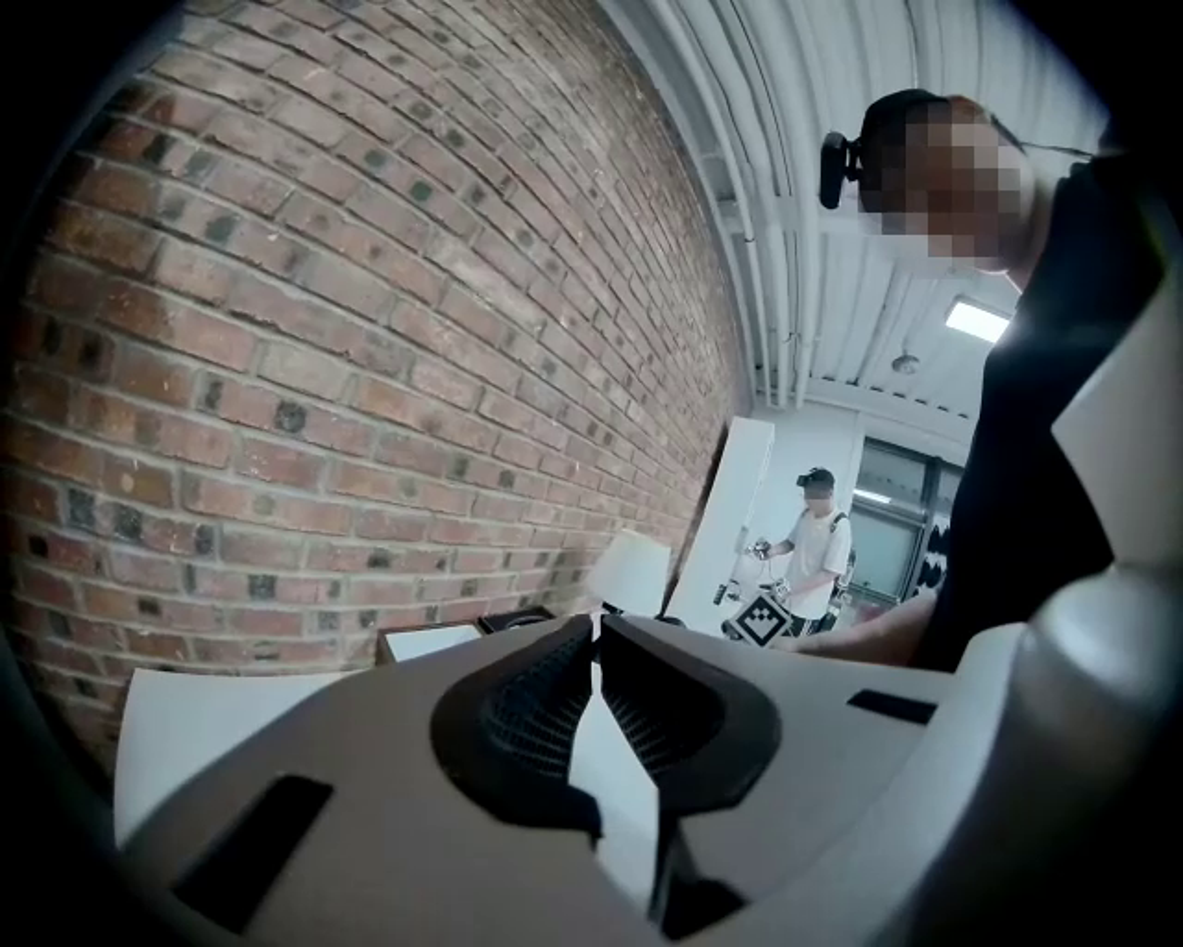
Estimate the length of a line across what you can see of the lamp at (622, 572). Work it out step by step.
Real span ≈ 18.9 cm
Opposite edges: (594, 567), (665, 580)
Span in the image = √((665 − 594)² + (580 − 567)²) = 72 px
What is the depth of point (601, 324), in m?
0.629
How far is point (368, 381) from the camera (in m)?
0.306
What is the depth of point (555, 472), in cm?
64.3
